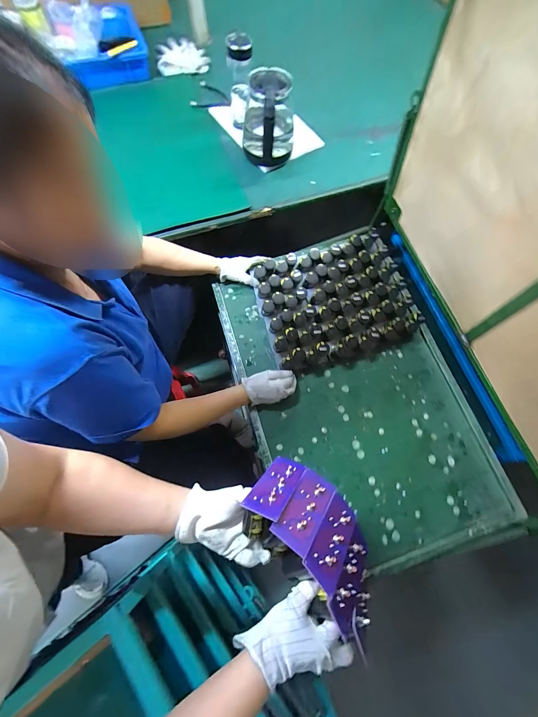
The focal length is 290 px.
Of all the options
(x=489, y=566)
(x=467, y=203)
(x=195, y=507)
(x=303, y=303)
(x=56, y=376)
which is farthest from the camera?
(x=489, y=566)

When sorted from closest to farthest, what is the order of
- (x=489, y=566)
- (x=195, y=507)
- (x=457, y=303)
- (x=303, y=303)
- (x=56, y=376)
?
(x=56, y=376)
(x=195, y=507)
(x=457, y=303)
(x=303, y=303)
(x=489, y=566)

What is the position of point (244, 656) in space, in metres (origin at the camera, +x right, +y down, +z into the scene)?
(-0.029, 0.347, 0.333)

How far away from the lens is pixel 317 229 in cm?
130.7

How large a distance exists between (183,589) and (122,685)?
246 millimetres

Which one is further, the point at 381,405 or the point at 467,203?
the point at 381,405

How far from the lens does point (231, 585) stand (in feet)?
2.813

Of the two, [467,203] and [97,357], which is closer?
[97,357]

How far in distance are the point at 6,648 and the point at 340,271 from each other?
86.7 centimetres

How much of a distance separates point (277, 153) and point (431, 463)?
93.8cm

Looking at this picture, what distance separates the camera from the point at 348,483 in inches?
26.97

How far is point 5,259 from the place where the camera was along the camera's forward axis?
1.109ft

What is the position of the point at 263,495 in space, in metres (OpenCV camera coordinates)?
(-0.008, 0.195, 0.407)

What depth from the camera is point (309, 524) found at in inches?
15.43

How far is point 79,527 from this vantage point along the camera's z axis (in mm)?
340

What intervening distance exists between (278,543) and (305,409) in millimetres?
378

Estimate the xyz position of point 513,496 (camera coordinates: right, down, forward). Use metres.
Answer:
(0.581, 0.329, 0.681)

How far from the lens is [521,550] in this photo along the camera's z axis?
4.411 feet

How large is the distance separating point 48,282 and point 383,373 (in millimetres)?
735

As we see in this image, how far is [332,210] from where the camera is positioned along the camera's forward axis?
4.033ft

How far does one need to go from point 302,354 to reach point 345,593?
0.471 meters

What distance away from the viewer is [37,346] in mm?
334

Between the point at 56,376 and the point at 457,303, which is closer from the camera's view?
the point at 56,376
